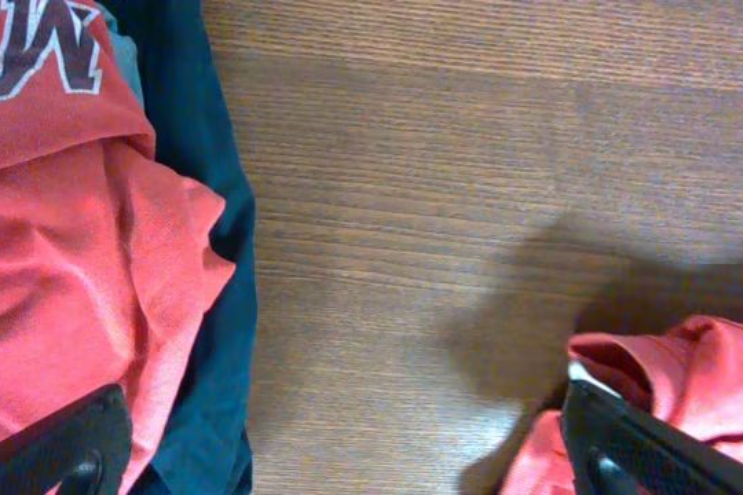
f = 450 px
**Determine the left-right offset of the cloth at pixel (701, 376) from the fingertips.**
Right 14.1 cm

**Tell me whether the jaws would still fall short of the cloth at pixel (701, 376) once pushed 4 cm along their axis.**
Yes

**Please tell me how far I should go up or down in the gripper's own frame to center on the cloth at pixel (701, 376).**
Down 5.1 cm

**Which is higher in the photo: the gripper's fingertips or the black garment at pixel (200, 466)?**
The gripper's fingertips

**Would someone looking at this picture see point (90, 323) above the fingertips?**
Yes

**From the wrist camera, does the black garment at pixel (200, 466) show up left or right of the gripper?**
Left

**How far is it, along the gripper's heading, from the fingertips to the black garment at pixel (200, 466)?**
~3.8 cm

